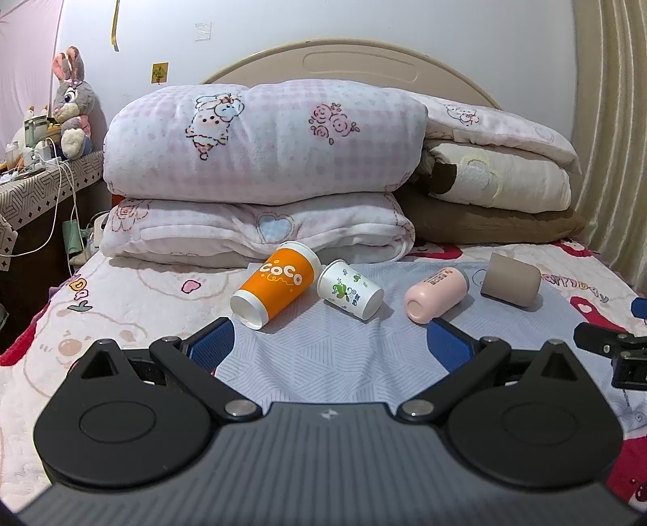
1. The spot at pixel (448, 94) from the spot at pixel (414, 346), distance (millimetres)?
~948 millimeters
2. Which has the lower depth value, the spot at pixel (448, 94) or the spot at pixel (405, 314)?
the spot at pixel (405, 314)
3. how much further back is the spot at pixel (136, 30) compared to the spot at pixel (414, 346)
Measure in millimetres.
~427 millimeters
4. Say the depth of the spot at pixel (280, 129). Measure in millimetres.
~471 millimeters
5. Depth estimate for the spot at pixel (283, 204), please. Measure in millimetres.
~563 millimeters
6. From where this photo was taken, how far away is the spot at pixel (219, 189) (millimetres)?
~494 millimeters
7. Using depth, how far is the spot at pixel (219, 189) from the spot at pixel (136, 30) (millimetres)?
~1057 millimeters
